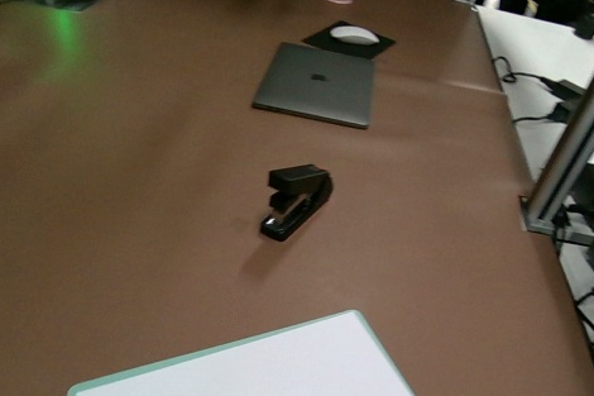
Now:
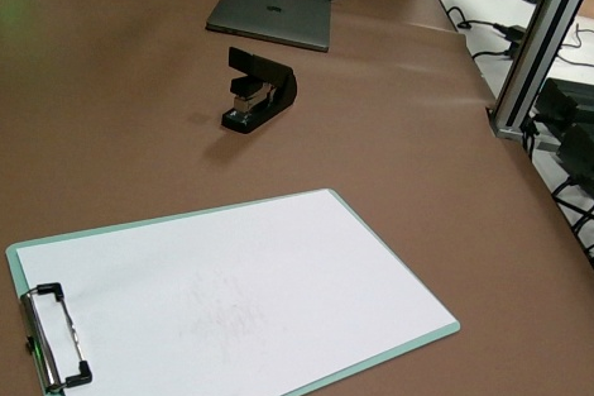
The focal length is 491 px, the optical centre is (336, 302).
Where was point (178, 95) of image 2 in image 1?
[222, 196]
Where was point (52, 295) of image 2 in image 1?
out of view
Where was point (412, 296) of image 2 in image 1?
out of view
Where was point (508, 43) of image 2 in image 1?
[554, 102]
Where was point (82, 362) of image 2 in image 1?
out of view
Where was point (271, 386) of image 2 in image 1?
out of view
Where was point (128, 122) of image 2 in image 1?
[175, 233]
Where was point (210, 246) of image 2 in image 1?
[242, 384]
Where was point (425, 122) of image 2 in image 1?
[456, 216]
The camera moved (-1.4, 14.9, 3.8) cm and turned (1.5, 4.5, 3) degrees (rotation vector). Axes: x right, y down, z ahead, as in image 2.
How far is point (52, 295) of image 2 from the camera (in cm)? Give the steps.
Same point in image 1: out of view, so can't triangulate
Estimated depth ≈ 35.5 cm
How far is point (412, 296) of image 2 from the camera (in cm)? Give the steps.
Same point in image 1: out of view, so can't triangulate
Estimated depth ≈ 43.7 cm
